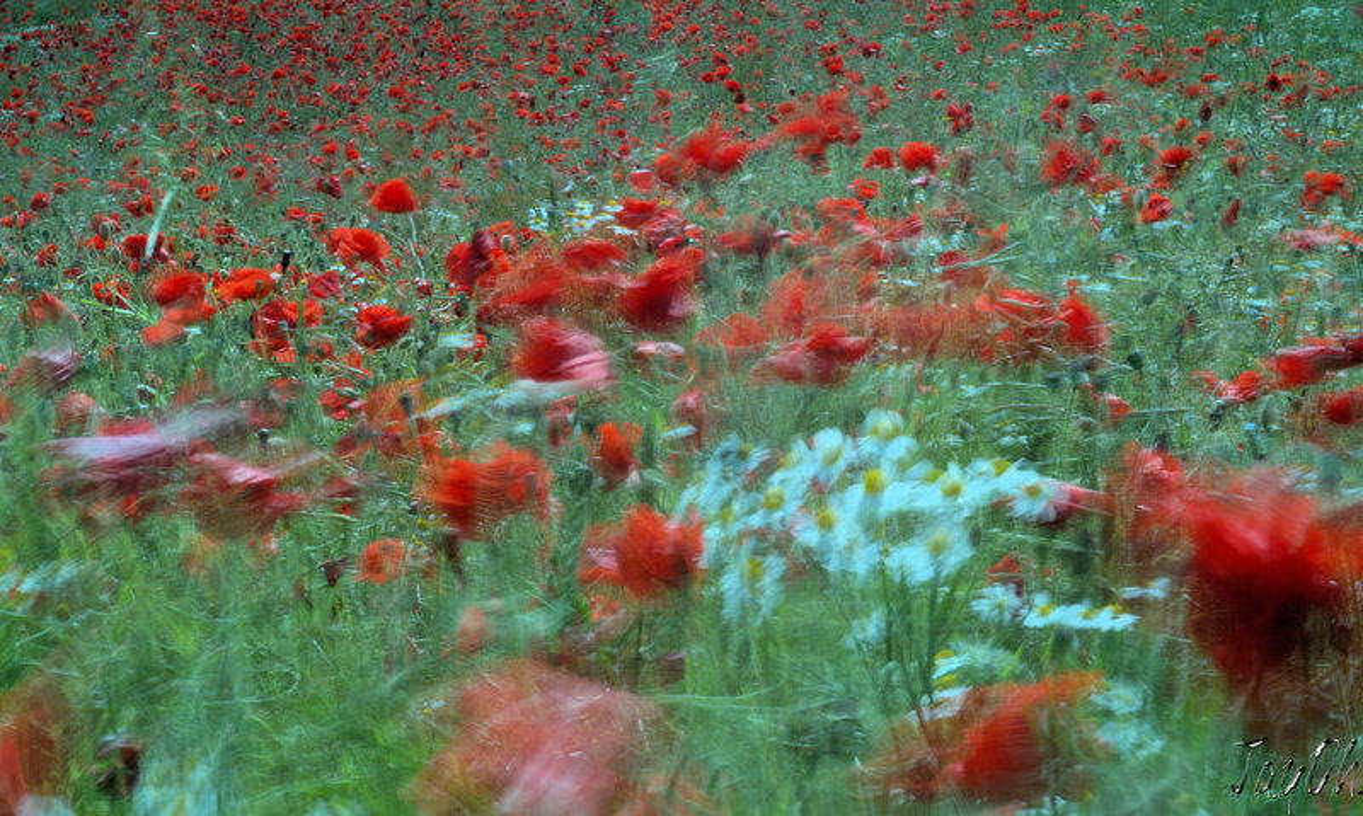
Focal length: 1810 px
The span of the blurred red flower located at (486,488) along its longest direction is 8.3 cm.
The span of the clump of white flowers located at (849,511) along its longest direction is 22.6 cm.
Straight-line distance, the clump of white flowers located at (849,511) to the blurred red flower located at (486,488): 22.5 cm.
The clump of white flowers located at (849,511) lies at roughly 107.0 cm from the camera.
